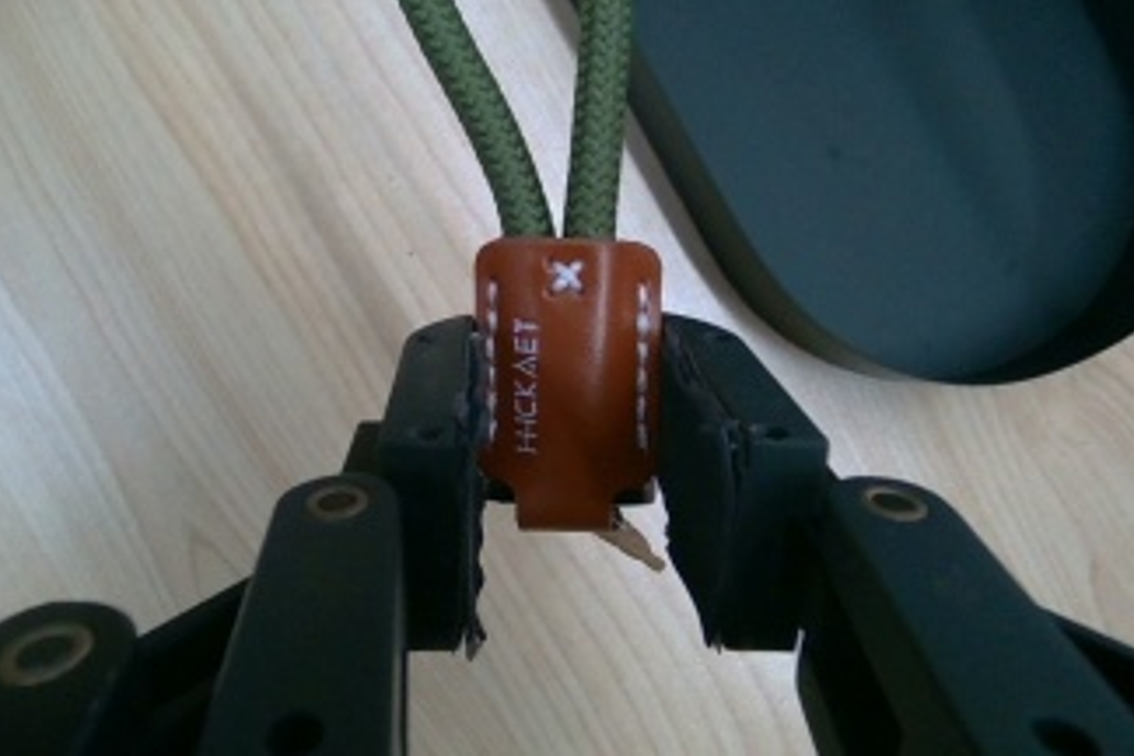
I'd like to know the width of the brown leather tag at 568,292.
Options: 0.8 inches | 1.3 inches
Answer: 0.8 inches
